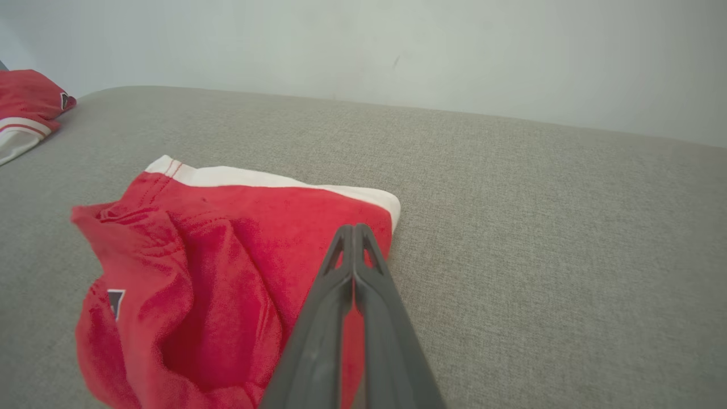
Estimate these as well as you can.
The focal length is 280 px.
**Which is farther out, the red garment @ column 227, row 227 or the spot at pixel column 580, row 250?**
spot at pixel column 580, row 250

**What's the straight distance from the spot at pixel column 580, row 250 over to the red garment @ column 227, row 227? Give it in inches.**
8.5

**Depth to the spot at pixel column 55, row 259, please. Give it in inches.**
8.0

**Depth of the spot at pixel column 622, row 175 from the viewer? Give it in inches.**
8.9

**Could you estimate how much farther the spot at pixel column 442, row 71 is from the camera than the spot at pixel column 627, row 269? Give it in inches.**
10.6

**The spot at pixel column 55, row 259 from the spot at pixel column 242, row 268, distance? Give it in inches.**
7.4

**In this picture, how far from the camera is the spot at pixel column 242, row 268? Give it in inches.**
5.6

